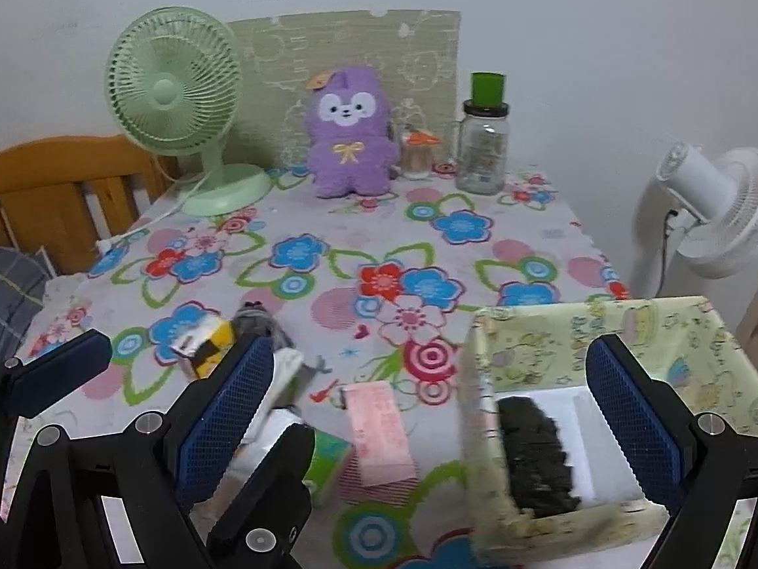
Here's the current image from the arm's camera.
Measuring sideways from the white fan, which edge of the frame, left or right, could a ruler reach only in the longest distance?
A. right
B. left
B
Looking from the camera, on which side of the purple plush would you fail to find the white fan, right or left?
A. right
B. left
B
